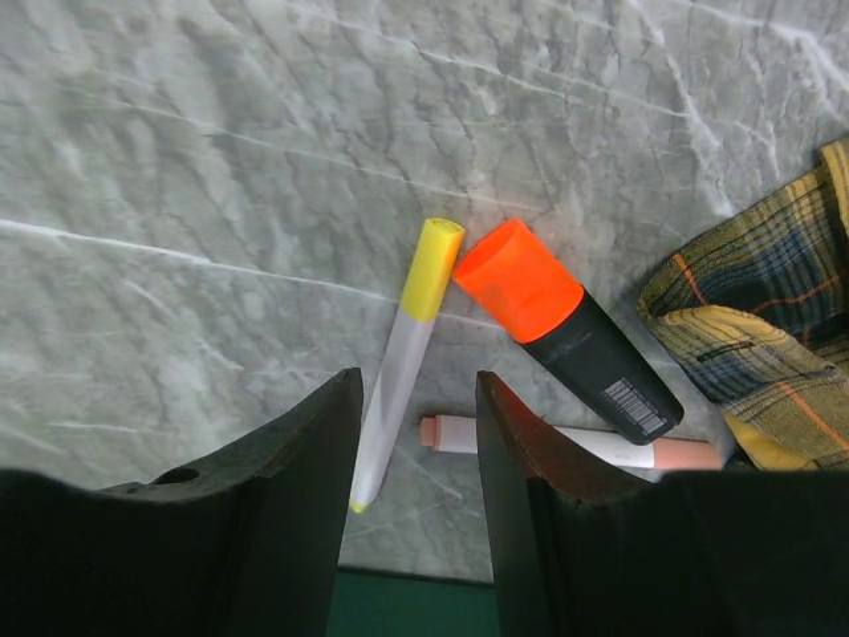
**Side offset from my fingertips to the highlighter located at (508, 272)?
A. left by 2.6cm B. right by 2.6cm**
B

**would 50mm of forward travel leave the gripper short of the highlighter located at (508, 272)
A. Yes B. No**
B

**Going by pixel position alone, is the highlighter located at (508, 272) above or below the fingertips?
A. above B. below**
A

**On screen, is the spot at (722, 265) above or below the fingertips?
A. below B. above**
B

